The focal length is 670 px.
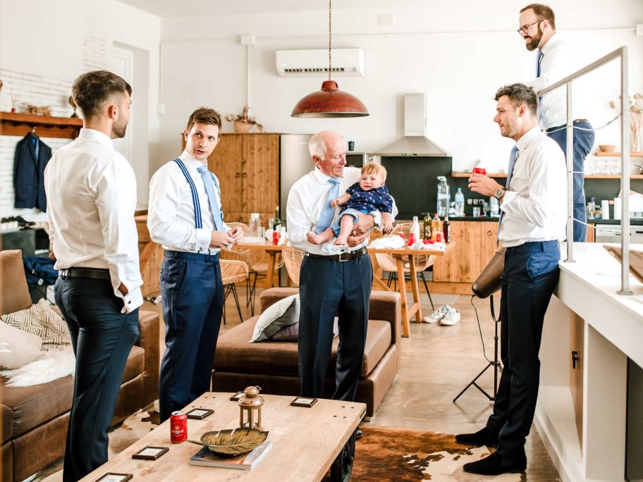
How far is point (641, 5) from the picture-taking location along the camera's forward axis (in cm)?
882

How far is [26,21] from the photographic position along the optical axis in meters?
7.65

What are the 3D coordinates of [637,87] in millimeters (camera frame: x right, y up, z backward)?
(4158, 2026, -8839)

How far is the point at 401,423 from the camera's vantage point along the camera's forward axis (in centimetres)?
419

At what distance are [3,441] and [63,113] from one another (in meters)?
6.09

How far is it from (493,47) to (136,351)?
23.6 ft

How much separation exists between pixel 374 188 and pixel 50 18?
610 cm

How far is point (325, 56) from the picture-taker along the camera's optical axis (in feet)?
32.0

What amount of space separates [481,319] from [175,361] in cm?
471

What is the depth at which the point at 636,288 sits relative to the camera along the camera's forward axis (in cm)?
266

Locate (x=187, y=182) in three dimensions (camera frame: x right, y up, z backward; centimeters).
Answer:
(-71, 31, -353)

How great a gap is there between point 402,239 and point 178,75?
5.49 m

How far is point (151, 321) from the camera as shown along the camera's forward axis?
14.4 ft

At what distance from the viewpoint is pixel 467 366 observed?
18.0 ft

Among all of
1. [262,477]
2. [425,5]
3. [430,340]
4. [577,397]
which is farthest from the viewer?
[425,5]

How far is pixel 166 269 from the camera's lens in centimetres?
352

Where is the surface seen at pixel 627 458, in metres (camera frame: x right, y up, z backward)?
(1.34, -0.95, -2.93)

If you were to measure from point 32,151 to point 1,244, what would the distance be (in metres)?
1.53

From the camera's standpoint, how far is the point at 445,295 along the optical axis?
908cm

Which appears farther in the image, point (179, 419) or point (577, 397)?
point (577, 397)

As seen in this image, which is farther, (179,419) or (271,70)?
(271,70)

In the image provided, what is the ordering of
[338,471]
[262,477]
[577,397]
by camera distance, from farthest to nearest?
1. [577,397]
2. [338,471]
3. [262,477]

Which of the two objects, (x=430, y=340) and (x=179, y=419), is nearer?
(x=179, y=419)
